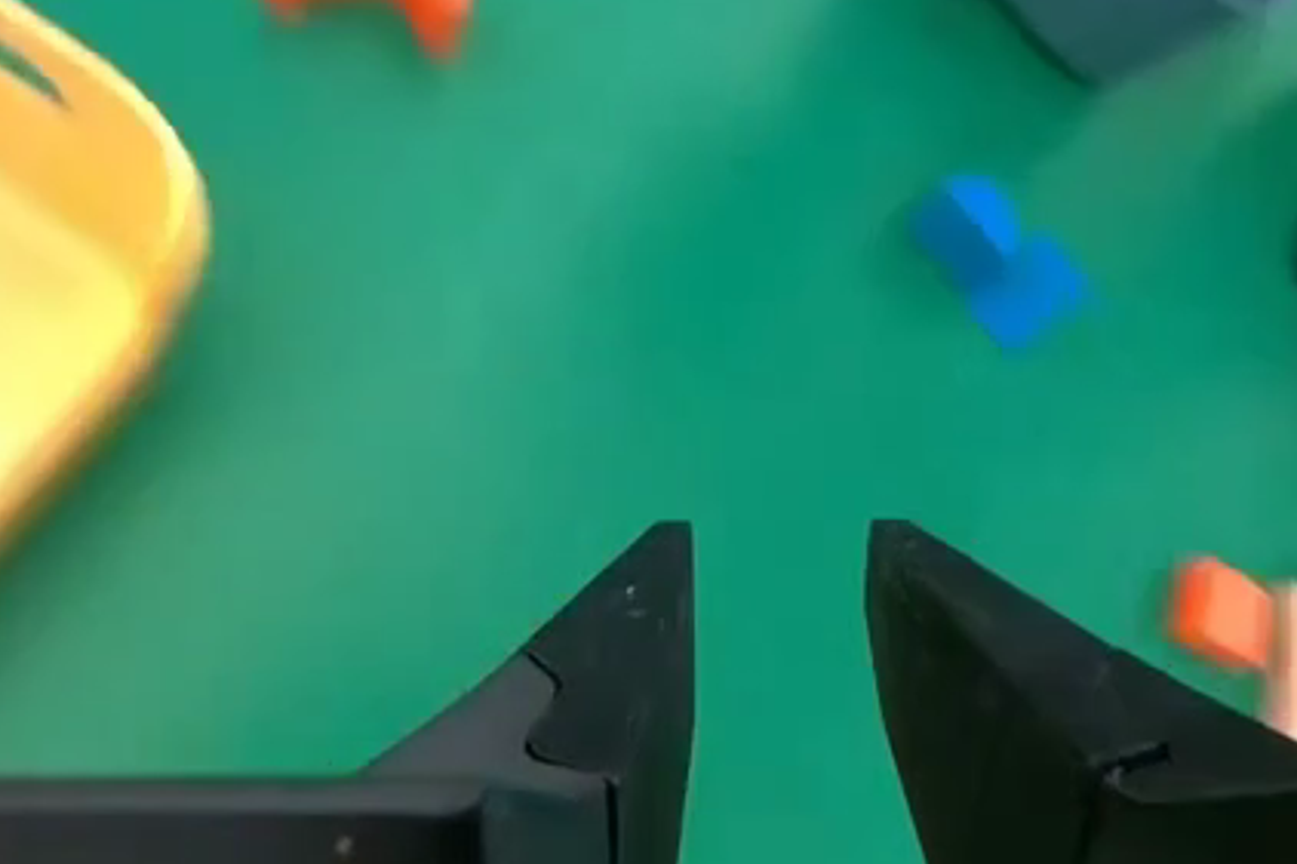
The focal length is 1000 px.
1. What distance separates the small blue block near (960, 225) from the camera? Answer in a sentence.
The camera sees the small blue block near (960, 225) at a depth of 0.370 m.
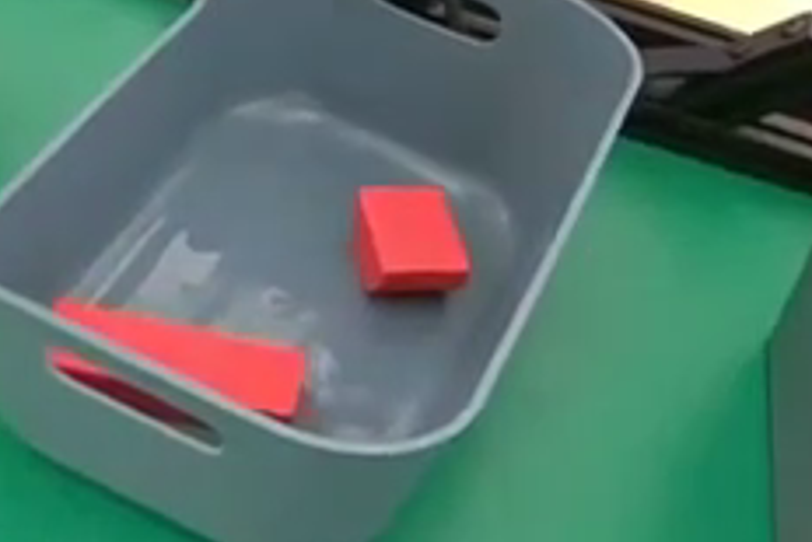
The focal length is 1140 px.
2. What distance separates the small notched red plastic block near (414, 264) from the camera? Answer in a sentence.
The camera sees the small notched red plastic block near (414, 264) at a depth of 0.353 m.
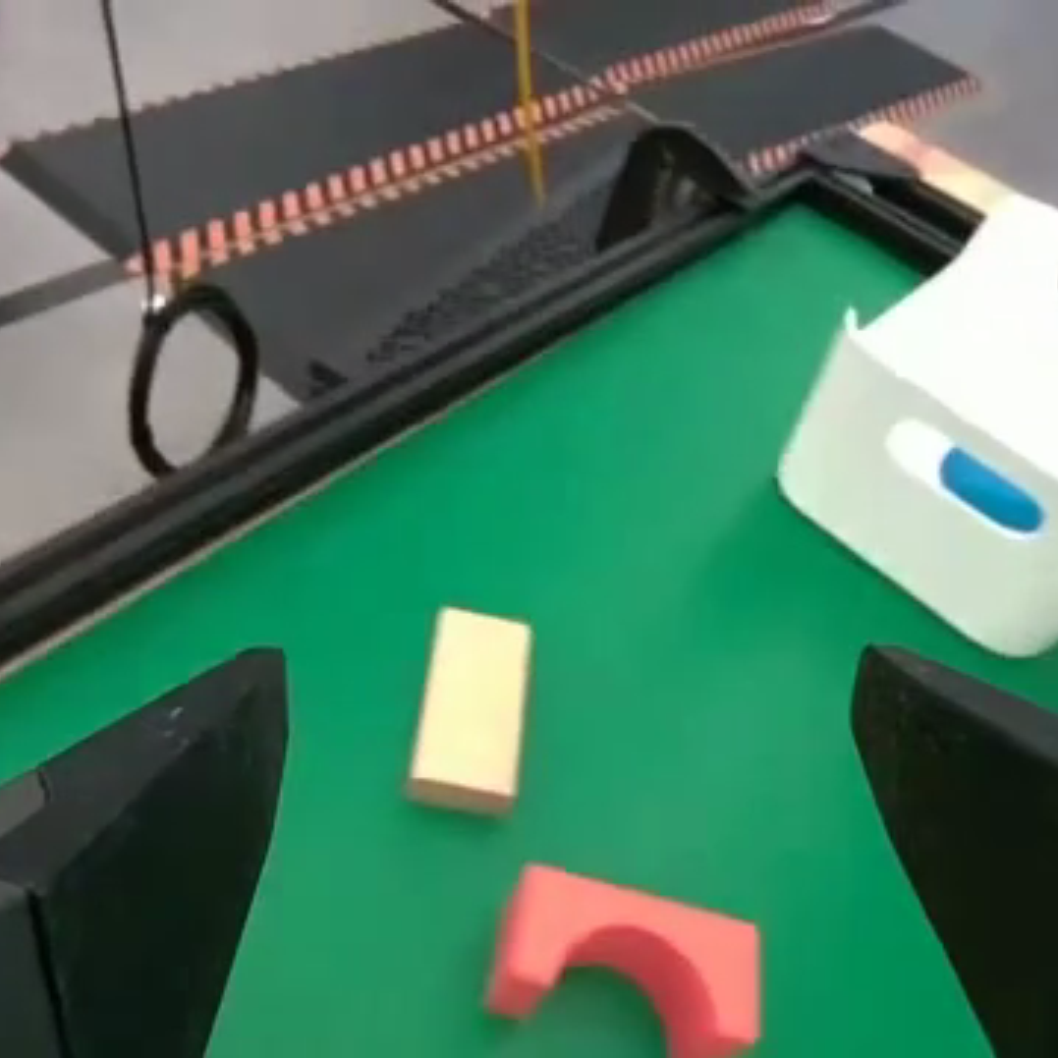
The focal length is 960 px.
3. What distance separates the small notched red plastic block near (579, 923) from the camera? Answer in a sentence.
The camera sees the small notched red plastic block near (579, 923) at a depth of 0.231 m.
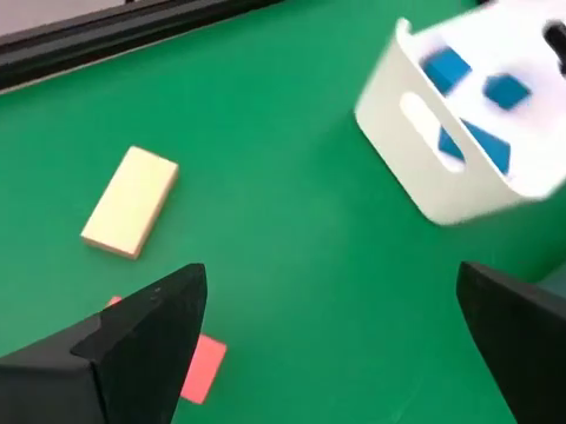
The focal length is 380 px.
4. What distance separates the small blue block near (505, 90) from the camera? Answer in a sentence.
The camera sees the small blue block near (505, 90) at a depth of 0.340 m.
